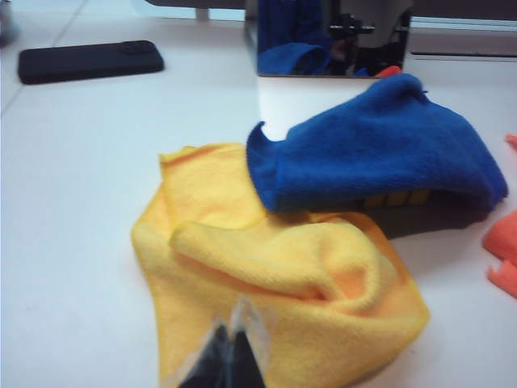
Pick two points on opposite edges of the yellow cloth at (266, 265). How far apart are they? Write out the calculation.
Physical span ≈ 16.6 cm
Opposite edges: (142, 265), (402, 265)
Apparent span = 402 - 142 = 260 px
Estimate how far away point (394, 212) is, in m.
0.296
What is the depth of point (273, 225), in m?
0.239
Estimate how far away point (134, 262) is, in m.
0.243
